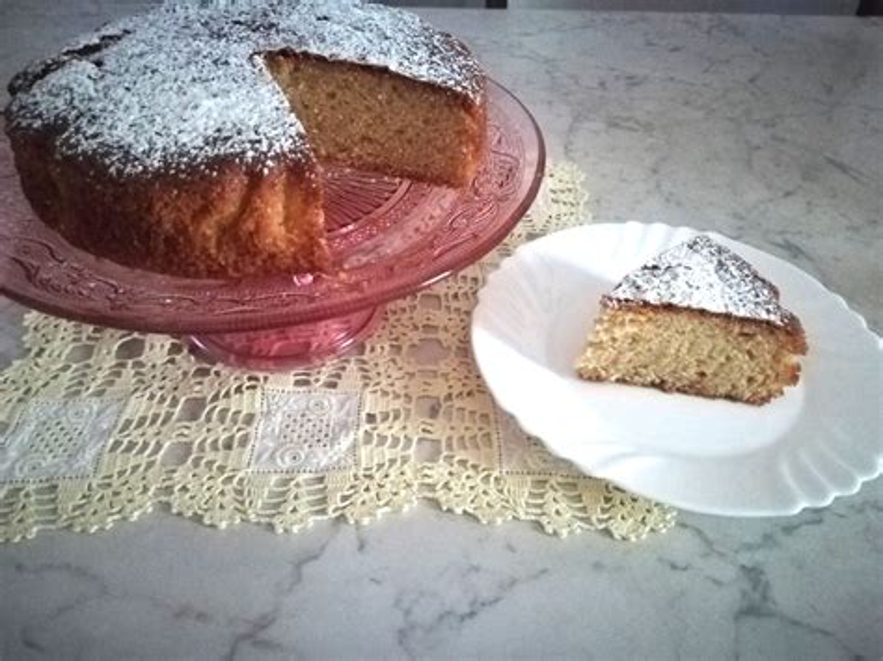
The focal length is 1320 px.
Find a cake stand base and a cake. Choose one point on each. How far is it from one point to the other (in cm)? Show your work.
Cake stand base: at (287, 343), depth ≈ 69.4 cm
Cake: at (695, 328), depth ≈ 64.8 cm
Offset across the image ≈ 20.6 cm
Depth offset = 69.4 − 64.8 = 4.6 cm
Total distance = √(offset across the image² + depth offset²) = √(20.6² + 4.6²) = 21.1 cm
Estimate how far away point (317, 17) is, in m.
0.790
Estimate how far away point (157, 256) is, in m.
0.650
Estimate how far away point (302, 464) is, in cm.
63.1
